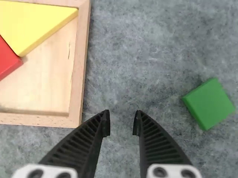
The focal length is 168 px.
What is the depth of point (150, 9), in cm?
17.3
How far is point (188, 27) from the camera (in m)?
0.173
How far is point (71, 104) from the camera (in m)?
0.153
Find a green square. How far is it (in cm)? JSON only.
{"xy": [208, 103], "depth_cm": 15.8}
